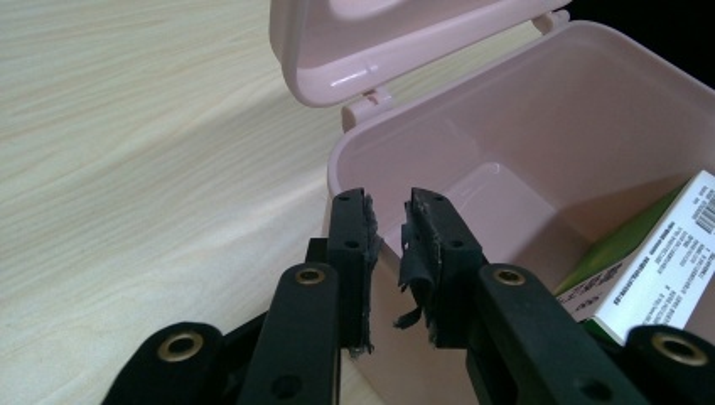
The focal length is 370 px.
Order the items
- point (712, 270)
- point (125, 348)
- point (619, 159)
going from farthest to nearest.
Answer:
point (619, 159)
point (125, 348)
point (712, 270)

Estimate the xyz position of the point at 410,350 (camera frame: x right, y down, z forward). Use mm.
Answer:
(18, 49, 122)

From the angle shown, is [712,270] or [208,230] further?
[208,230]

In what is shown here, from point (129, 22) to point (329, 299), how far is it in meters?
0.385

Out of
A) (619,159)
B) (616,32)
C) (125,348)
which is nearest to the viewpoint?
(125,348)

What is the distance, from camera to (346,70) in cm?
12.7

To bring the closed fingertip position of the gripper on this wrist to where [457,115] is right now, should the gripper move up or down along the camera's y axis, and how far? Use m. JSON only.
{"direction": "up", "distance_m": 0.052}

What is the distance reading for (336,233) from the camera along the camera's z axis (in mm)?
82

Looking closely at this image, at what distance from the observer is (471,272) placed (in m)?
0.077

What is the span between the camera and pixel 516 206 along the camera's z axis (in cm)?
29.1

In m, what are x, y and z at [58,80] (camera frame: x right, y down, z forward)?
(-0.233, -0.095, 0.282)

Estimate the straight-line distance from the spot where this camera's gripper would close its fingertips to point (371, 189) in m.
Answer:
0.067

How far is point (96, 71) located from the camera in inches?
11.57

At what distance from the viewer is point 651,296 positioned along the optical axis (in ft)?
0.505

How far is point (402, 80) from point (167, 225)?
24.8cm

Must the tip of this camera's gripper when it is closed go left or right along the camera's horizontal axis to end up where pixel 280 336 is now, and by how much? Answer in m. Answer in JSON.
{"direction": "left", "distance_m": 0.021}

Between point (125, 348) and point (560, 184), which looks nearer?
point (125, 348)

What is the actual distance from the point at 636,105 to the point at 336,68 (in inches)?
7.93

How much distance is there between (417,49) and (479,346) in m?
0.128

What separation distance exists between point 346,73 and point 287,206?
0.478 ft

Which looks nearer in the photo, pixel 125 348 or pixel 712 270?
pixel 712 270

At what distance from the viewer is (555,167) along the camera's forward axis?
0.279 m

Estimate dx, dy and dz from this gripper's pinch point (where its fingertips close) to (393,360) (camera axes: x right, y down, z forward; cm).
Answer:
(0.5, 5.7, 3.7)

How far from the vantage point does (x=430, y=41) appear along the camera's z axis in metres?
0.164

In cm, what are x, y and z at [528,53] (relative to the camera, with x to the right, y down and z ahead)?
(9.1, -8.0, 19.4)

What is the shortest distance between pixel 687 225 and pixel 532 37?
1.169 feet

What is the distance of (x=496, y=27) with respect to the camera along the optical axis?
7.37 inches
